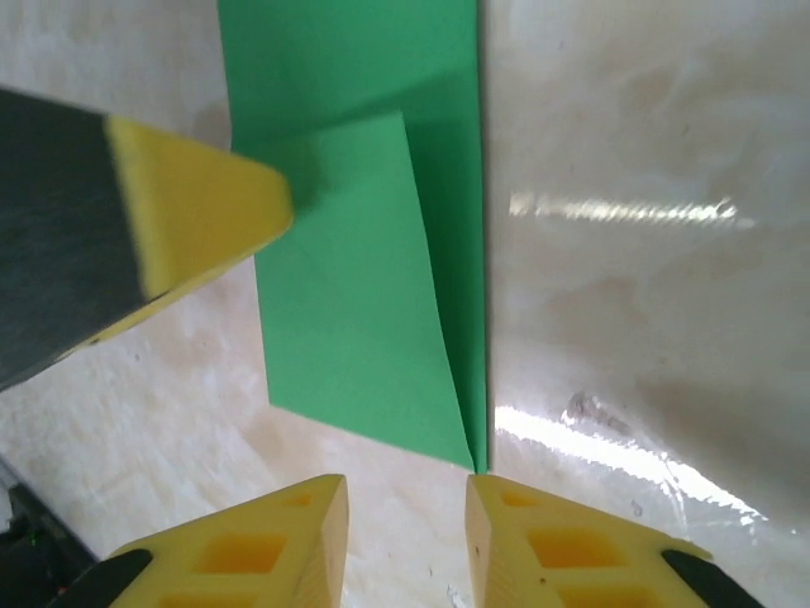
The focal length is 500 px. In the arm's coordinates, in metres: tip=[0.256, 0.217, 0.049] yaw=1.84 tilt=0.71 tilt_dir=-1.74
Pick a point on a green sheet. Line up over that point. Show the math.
Green sheet: pixel (313, 66)
Where the gripper would land: (510, 425)
Error right in the image ≈ -0.064 m
Error up in the image ≈ 0.096 m
Image right, in the arm's axes = (cos(yaw), sin(yaw)) = (cos(1.84), sin(1.84)) = (-0.266, 0.964)
Image up, in the arm's axes = (-sin(yaw), cos(yaw)) = (-0.964, -0.266)
Move = error right × image right + error up × image up = -0.064 × (-0.266, 0.964) + 0.096 × (-0.964, -0.266) = (-0.076, -0.087) m
Goal = tip + move = (0.256, 0.217) + (-0.076, -0.087) = (0.180, 0.130) m
Distance to move = √((-0.076)² + (-0.087)²) = 0.116 m
Lined up before moving (within 0.02 m)? 0.116 ≥ 0.02, so no
